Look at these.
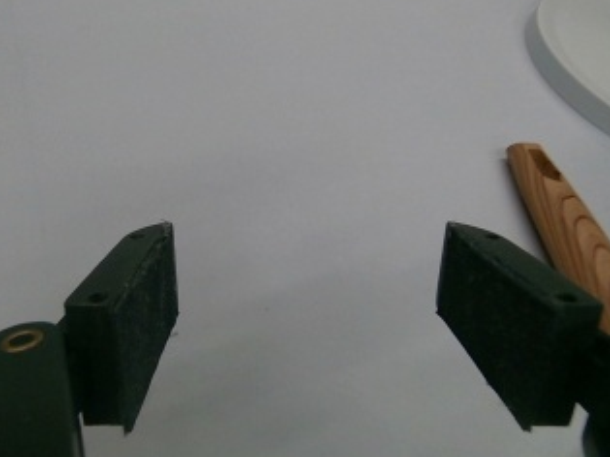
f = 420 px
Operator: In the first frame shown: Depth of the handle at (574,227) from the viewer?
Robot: About 17.0 cm
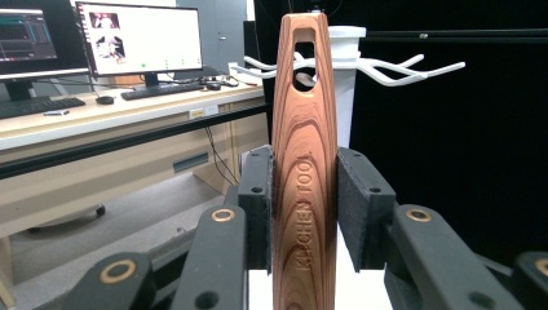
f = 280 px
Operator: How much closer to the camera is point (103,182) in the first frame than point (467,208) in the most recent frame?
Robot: 92.0 cm
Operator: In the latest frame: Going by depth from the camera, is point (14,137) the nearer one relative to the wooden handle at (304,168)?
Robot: No
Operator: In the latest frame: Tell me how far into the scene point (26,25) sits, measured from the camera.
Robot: About 122.3 cm
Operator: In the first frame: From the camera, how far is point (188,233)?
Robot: About 16.2 cm
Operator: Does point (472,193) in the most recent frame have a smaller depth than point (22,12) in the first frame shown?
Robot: No
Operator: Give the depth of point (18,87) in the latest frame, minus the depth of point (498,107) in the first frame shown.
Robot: 110.2 cm
